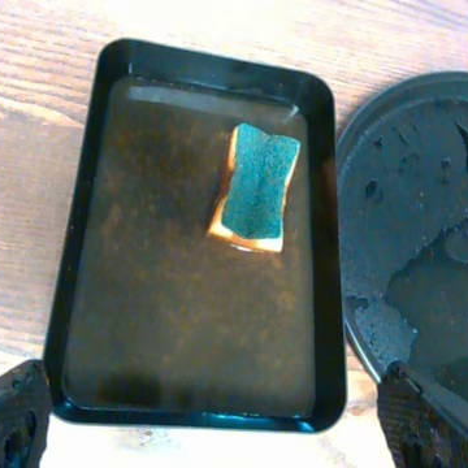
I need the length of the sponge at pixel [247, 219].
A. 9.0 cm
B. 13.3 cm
A
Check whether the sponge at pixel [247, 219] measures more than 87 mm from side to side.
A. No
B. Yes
A
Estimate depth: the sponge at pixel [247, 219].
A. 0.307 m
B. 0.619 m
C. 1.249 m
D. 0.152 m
A
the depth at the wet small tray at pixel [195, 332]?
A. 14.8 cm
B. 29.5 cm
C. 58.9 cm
B
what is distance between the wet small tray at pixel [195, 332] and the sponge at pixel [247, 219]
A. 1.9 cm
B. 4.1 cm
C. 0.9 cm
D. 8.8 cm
D
